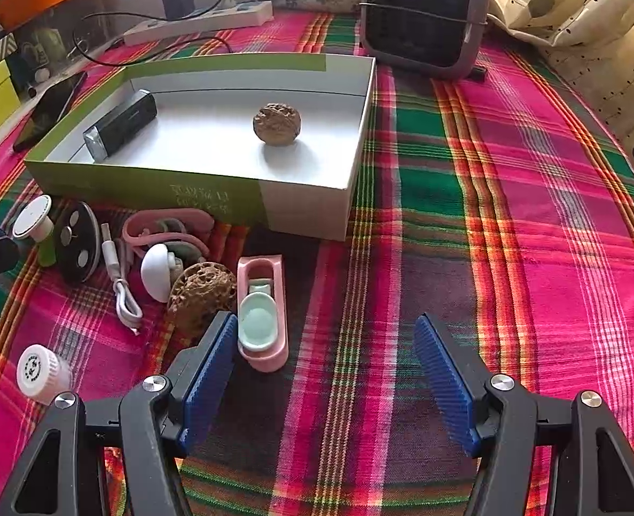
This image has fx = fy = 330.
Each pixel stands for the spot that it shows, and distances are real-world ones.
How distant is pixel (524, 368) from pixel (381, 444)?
71 mm
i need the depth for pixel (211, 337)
99 mm
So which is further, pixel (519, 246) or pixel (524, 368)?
pixel (519, 246)
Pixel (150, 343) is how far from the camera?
132 mm
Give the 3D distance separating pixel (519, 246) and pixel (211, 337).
157 mm
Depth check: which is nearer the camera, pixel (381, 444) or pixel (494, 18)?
pixel (381, 444)
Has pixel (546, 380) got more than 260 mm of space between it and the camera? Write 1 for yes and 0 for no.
0
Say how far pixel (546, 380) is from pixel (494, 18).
476 mm
